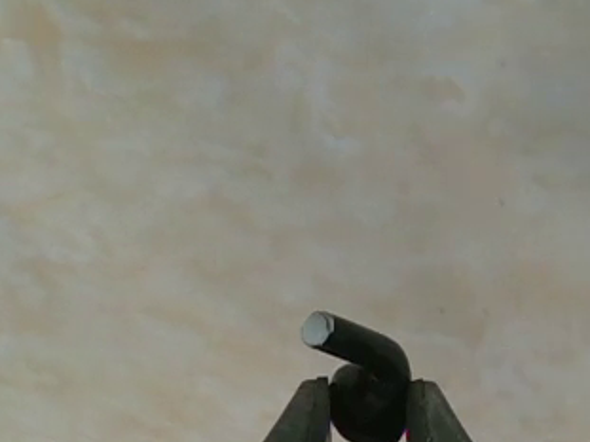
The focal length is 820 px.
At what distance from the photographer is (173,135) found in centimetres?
22.2

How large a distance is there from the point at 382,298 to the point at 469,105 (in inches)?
3.00

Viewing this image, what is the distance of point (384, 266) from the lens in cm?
22.9

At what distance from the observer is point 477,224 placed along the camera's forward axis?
20.7 centimetres

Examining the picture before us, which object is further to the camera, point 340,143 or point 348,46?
point 340,143

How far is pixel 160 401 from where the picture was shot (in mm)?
333

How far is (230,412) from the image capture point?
0.32 m

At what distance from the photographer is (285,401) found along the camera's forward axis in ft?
0.98

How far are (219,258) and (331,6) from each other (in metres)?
0.10

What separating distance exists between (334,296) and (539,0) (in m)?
0.12

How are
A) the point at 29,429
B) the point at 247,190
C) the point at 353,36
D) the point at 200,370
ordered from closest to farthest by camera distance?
the point at 353,36, the point at 247,190, the point at 200,370, the point at 29,429

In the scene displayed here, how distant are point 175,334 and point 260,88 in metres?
0.12

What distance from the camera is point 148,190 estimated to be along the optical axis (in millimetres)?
241

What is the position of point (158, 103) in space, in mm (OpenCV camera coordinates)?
(-34, -29, 216)

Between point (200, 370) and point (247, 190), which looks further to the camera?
point (200, 370)

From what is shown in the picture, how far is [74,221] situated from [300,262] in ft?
0.24

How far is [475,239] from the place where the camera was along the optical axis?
210 millimetres

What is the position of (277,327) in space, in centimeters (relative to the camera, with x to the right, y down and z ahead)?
(-0.5, 3.5, 26.8)

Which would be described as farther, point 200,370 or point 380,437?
point 200,370

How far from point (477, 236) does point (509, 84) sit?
0.158 feet

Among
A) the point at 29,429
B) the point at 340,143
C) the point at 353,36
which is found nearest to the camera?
the point at 353,36

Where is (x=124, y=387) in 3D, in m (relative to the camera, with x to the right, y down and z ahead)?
(-0.067, 0.067, 0.334)

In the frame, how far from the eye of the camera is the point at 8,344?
33.9 cm
